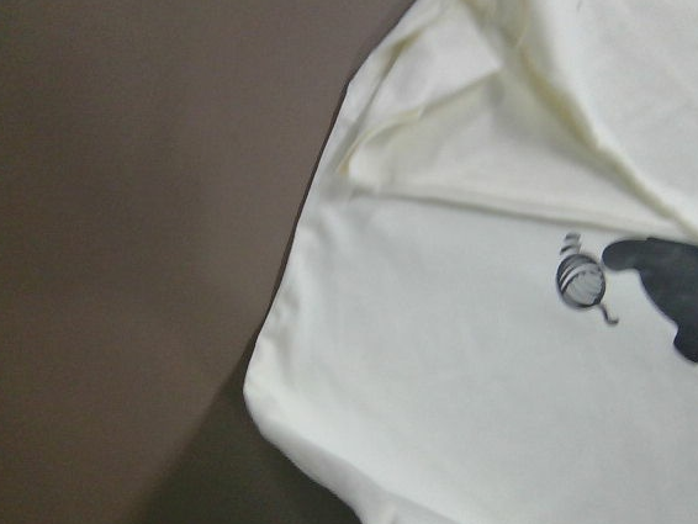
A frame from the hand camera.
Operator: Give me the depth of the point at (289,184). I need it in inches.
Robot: 11.4 in.
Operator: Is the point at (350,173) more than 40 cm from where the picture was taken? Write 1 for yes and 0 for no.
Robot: 0
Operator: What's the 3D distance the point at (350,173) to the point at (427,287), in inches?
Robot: 2.8 in.
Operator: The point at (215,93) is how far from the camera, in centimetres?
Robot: 28.1 cm.
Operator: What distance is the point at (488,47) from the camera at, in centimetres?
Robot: 30.8 cm.
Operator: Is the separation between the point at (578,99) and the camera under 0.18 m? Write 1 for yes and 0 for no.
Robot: 0
